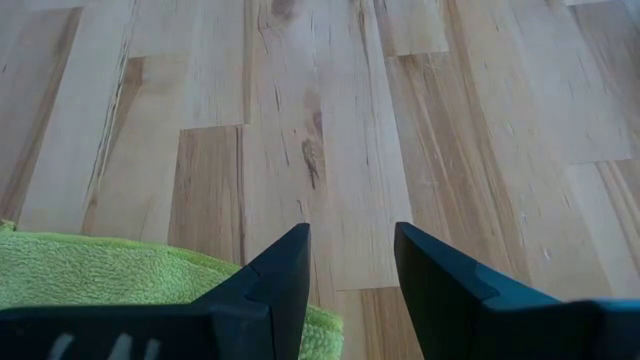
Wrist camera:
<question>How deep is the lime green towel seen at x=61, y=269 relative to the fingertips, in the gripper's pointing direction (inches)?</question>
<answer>1.8 inches</answer>
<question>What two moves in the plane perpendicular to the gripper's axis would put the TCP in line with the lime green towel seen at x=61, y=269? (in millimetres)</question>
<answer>left 149 millimetres and down 48 millimetres</answer>
